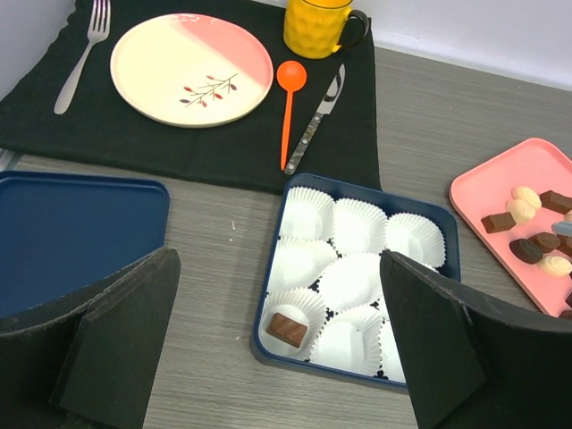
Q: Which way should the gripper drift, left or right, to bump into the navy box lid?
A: left
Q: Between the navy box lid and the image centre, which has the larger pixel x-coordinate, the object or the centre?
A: the centre
